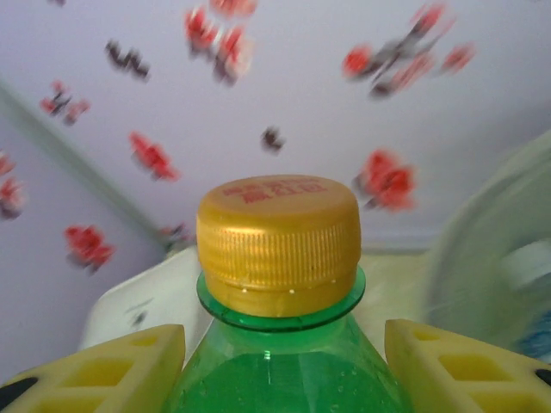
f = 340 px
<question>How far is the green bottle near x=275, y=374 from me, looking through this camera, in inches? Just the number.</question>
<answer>2.6</answer>
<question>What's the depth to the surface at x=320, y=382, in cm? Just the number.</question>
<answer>6.6</answer>
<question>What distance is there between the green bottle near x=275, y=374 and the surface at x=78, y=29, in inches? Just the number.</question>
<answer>21.8</answer>
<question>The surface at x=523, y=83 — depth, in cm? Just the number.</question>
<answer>31.8</answer>
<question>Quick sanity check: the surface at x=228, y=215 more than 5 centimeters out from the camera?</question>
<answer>Yes</answer>
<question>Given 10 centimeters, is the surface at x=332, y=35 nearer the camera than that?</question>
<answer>No</answer>
